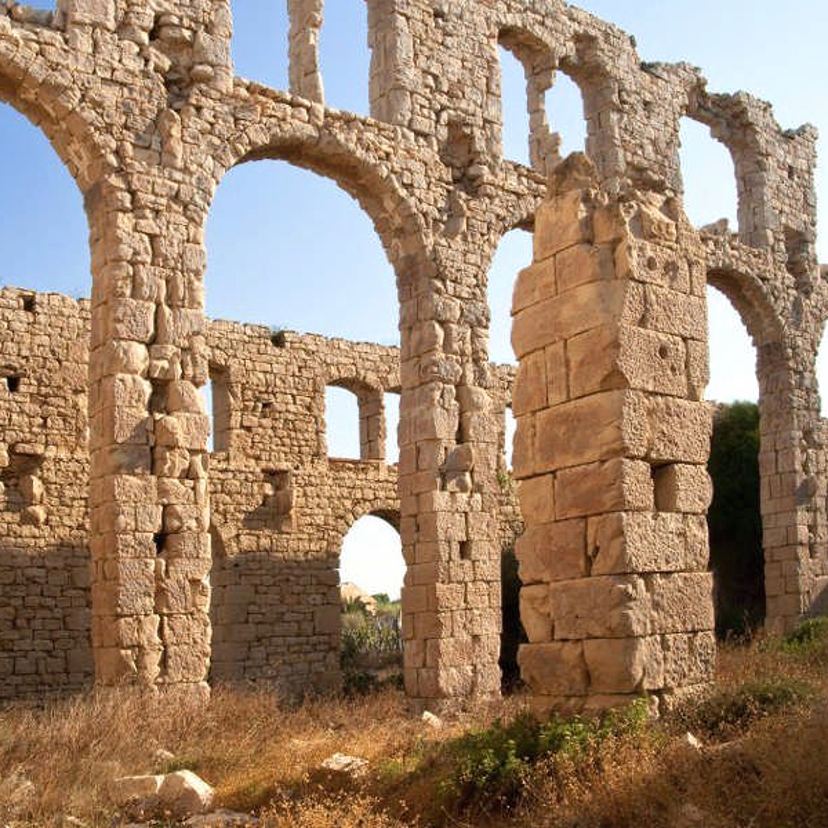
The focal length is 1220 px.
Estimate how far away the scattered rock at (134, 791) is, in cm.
743.8
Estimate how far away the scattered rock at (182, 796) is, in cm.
727.3
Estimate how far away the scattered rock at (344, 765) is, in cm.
762.9
